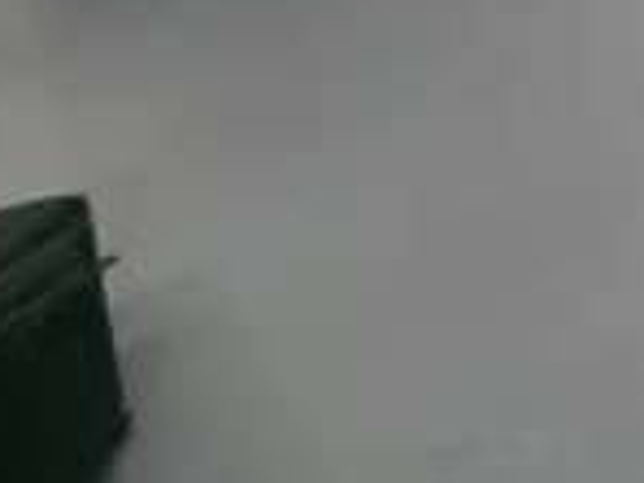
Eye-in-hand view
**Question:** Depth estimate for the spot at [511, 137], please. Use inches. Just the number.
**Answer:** 5.0

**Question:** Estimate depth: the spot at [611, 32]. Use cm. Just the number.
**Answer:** 13.1

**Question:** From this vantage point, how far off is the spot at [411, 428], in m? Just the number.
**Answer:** 0.114

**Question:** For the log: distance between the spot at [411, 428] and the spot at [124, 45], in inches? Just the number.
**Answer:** 2.7

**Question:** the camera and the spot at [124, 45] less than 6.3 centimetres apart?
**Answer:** no

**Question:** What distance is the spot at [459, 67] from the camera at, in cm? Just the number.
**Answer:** 13.2

